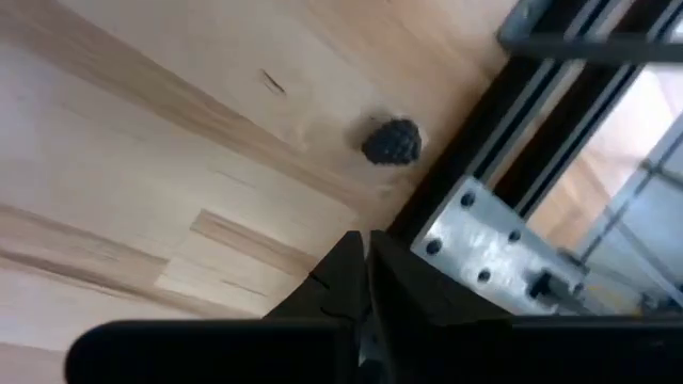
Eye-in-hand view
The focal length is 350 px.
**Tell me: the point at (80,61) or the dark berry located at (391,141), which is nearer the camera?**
Between the dark berry located at (391,141) and the point at (80,61), the nearer to the camera turns out to be the point at (80,61).

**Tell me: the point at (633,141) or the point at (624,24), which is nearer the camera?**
Between the point at (624,24) and the point at (633,141), the nearer to the camera turns out to be the point at (624,24).

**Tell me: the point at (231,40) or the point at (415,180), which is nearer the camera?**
Between the point at (415,180) and the point at (231,40), the nearer to the camera turns out to be the point at (231,40).

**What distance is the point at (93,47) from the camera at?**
The point at (93,47) lies at roughly 4.6 inches from the camera.

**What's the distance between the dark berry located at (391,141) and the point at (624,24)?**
distance from the dark berry located at (391,141) to the point at (624,24) is roughly 6.1 inches

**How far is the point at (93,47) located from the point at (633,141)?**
The actual distance between the point at (93,47) and the point at (633,141) is close to 13.1 inches.

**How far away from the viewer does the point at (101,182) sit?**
In this image, the depth of the point at (101,182) is roughly 5.2 inches.

